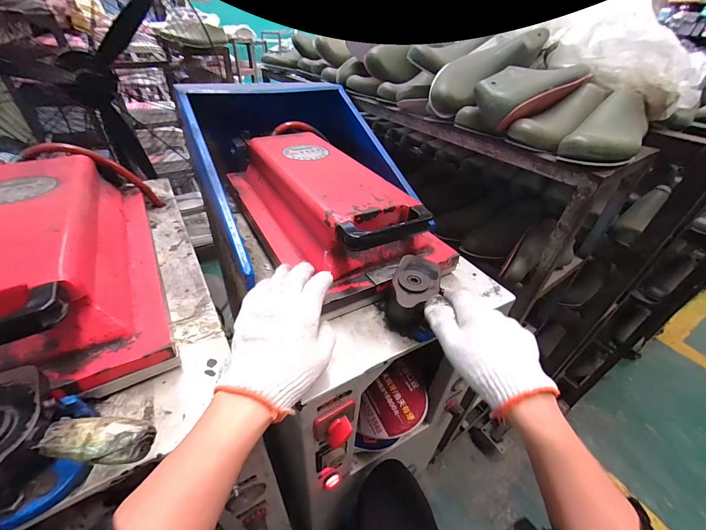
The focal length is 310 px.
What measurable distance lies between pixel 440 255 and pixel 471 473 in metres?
0.92

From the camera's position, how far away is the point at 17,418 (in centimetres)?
26.4

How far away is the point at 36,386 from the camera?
0.29m

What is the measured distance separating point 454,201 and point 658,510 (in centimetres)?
133.2

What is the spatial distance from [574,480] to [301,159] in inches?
23.50

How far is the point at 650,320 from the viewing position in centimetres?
96.4

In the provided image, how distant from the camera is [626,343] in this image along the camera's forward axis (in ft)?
3.30

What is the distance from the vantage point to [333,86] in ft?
2.69

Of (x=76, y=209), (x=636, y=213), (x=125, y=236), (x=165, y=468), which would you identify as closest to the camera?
(x=165, y=468)

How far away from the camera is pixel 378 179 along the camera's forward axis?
55.1cm

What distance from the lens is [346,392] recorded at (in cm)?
40.0

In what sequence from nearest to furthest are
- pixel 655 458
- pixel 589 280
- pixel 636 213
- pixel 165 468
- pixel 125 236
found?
pixel 165 468, pixel 125 236, pixel 636 213, pixel 589 280, pixel 655 458

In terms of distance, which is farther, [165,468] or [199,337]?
[199,337]

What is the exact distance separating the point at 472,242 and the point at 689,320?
2016 millimetres

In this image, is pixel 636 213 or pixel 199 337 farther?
pixel 636 213

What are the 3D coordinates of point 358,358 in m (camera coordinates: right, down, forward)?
(0.007, 0.124, 0.408)

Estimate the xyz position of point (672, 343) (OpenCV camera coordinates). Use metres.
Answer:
(1.744, 0.430, 1.675)

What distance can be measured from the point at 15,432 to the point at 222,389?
175 mm

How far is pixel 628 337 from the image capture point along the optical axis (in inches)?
39.32

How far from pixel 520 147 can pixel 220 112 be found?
0.70 metres

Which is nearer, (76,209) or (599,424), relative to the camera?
(76,209)

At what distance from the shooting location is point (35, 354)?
31.9 centimetres

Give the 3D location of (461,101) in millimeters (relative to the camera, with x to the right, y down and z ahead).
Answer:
(200, -300, 564)
